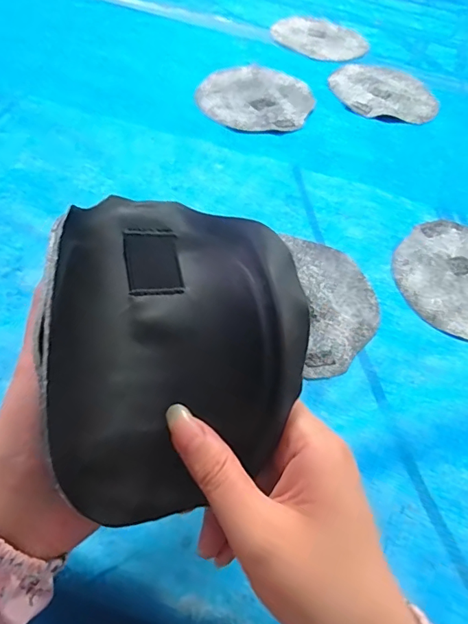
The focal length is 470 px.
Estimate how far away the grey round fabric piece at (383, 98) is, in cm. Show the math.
Endpoints: (328, 86), (437, 101)
Actual span ≈ 15.2 cm
Apparent span = sqrt((437 - 328)^2 + (101 - 86)^2) = 110 px
Distance from the camera = focal length * actual span / apparent span = 470 * 15.2 / 110 = 64.9 cm
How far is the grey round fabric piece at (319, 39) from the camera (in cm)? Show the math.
Endpoints: (274, 23), (364, 55)
Actual span ≈ 14.7 cm
Apparent span = sqrt((364 - 274)^2 + (55 - 23)^2) = 96 px
Distance from the camera = focal length * actual span / apparent span = 470 * 14.7 / 96 = 72.0 cm
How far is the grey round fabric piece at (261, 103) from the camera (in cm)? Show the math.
Endpoints: (195, 99), (314, 99)
Actual span ≈ 15.5 cm
Apparent span = 314 - 195 = 119 px
Distance from the camera = focal length * actual span / apparent span = 470 * 15.5 / 119 = 61.2 cm
